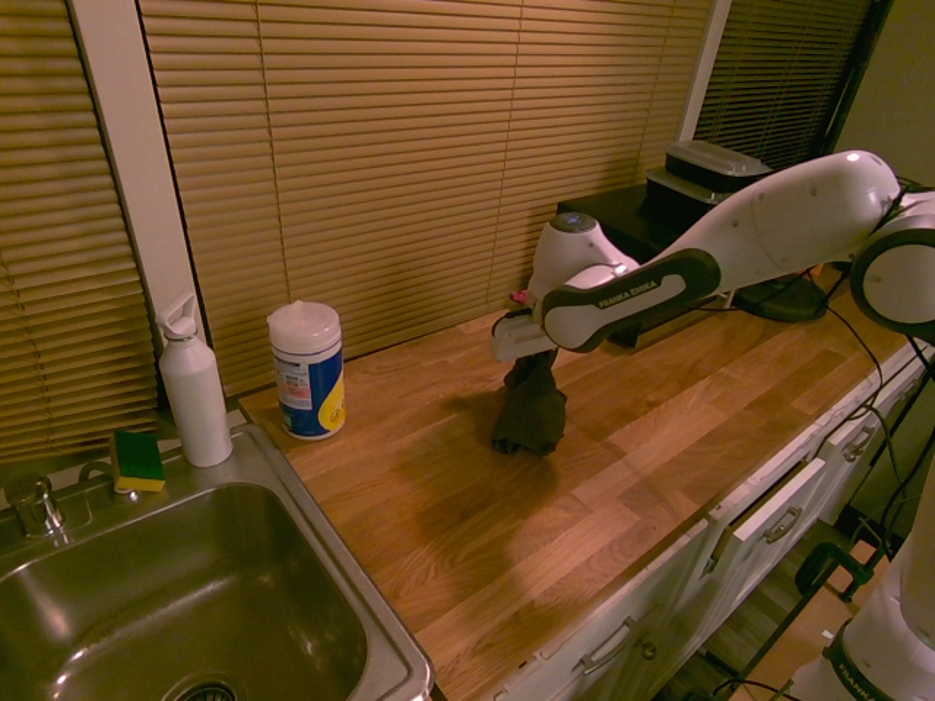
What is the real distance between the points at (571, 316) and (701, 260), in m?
0.18
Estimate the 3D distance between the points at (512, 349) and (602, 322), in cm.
23.9
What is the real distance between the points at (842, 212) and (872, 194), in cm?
2.8
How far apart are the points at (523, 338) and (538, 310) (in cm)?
6.3
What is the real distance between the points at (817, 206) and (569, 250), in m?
0.33
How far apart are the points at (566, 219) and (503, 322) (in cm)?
18.8
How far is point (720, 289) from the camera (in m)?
0.66
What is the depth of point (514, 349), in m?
0.96
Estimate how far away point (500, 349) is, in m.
0.95
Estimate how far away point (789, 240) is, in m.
0.60
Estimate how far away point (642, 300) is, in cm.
70.2
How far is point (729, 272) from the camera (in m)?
0.65
